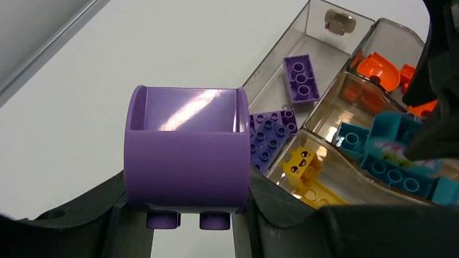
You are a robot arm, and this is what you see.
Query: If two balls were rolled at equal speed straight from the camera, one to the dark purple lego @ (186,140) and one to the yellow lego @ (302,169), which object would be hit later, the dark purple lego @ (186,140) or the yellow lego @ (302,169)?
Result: the yellow lego
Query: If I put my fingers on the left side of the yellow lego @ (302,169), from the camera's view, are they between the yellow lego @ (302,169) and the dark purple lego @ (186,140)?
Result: yes
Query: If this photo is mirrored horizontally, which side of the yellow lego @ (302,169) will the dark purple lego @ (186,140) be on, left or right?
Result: right
